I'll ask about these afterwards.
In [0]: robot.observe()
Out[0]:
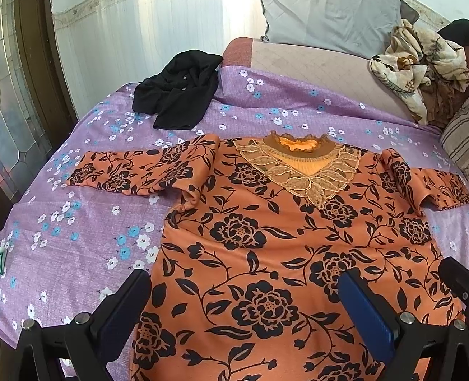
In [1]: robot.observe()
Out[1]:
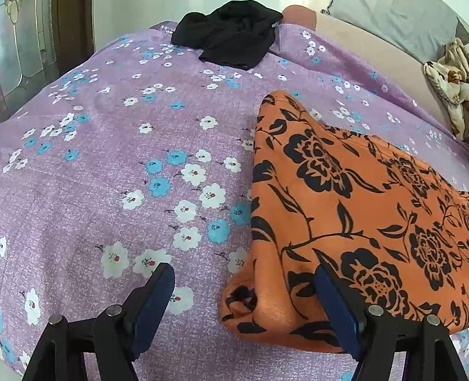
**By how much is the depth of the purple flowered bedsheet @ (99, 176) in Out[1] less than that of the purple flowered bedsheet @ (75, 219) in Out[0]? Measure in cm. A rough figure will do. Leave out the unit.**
16

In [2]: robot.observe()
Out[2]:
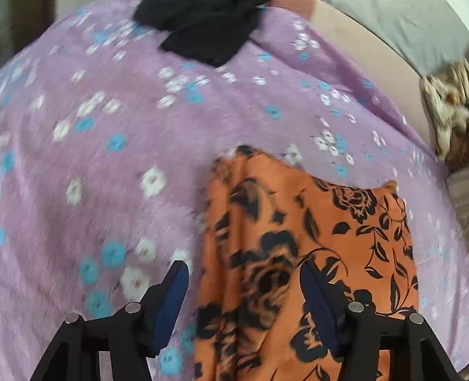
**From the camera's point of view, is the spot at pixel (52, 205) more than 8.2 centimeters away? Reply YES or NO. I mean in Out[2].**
YES

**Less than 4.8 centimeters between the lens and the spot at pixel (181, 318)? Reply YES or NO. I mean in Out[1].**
NO

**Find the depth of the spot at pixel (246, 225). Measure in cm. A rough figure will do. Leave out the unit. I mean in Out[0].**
32

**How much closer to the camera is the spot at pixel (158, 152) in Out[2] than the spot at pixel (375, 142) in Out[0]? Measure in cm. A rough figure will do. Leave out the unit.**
32

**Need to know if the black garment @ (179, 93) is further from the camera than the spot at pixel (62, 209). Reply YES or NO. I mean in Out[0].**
YES

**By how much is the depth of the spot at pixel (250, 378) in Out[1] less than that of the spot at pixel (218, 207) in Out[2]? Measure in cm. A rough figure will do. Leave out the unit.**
7

